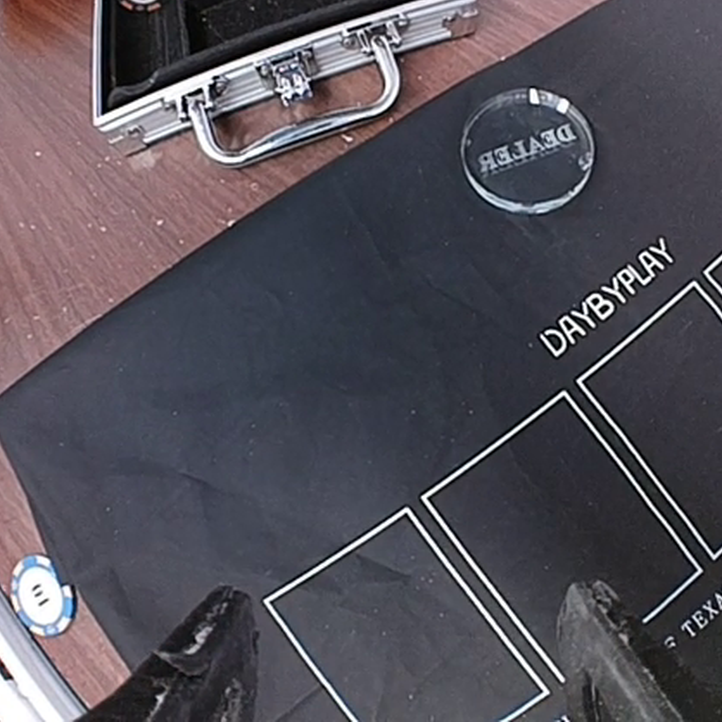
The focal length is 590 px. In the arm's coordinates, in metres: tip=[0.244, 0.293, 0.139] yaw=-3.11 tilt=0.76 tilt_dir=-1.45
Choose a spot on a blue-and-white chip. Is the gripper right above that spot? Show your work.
Blue-and-white chip: pixel (42, 601)
Where the gripper would land: (437, 559)
Offset right in the image ≈ -0.185 m
Offset up in the image ≈ -0.034 m
Image right, in the arm's axes = (cos(yaw), sin(yaw)) = (cos(-3.11), sin(-3.11)) = (-1.000, -0.032)
Image up, in the arm's axes = (-sin(yaw), cos(yaw)) = (0.032, -1.000)
Move = offset right × image right + offset up × image up = -0.185 × (-1.000, -0.032) + (-0.034) × (0.032, -1.000) = (0.184, 0.040) m
Goal = tip + move = (0.244, 0.293) + (0.184, 0.040) = (0.428, 0.333) m
Distance to move = √(0.184² + 0.040²) = 0.188 m
Lined up (within 0.02 m)? 0.188 ≥ 0.02, so no
